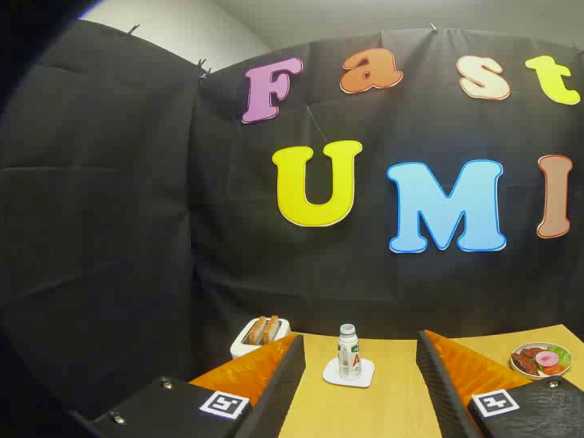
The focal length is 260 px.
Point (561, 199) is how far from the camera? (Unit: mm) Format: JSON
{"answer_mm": 452}
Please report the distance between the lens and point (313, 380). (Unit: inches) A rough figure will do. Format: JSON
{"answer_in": 22}
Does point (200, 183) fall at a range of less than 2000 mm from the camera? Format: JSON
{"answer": true}
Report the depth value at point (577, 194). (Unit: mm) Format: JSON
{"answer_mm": 419}
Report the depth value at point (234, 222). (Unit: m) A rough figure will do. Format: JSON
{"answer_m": 0.90}
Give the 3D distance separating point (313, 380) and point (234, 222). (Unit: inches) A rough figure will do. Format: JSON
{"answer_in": 25}
